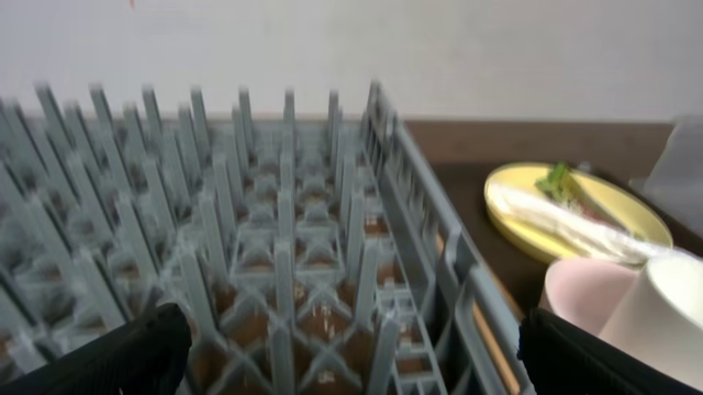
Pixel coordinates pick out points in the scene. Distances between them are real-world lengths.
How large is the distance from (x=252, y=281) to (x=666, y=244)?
1.301 ft

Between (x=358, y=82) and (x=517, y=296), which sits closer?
(x=517, y=296)

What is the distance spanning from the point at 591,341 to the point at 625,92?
77.7 cm

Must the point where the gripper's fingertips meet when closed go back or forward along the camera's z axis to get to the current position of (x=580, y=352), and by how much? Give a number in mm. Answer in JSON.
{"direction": "back", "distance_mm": 23}

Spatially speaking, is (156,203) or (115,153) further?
(115,153)

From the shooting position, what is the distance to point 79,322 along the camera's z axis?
0.795 ft

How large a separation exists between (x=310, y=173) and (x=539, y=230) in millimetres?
260

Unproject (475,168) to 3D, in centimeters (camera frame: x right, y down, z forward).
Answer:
(16.0, -3.9, 47.4)

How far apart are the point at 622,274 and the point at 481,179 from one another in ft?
0.683

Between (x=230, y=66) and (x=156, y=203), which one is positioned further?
(x=230, y=66)

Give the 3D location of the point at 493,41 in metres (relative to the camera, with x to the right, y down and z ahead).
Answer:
(0.224, -0.252, 0.570)

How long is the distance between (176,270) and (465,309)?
0.227m

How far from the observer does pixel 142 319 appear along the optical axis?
0.080 meters

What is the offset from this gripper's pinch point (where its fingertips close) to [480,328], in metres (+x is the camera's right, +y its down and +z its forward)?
(0.069, 0.037, 0.097)

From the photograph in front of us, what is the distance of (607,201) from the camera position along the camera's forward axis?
1.373 ft

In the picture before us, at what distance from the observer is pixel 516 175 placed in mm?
452

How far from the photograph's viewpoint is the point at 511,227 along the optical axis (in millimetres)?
361

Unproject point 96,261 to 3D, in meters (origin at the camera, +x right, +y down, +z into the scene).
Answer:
(-0.143, 0.035, 0.195)

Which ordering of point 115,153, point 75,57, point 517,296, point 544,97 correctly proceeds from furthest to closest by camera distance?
point 544,97, point 75,57, point 115,153, point 517,296

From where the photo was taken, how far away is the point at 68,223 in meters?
0.324

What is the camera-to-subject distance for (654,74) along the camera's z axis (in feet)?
2.115

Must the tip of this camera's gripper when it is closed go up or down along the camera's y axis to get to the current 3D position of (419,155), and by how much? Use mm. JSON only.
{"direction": "up", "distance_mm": 69}

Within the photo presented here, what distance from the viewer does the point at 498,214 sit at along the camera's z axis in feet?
1.247

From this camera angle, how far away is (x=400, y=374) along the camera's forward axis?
23.5 cm

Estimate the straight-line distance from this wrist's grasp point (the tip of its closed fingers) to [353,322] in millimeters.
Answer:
171

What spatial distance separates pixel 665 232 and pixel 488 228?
0.177m

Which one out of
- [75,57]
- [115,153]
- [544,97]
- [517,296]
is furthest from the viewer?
[544,97]
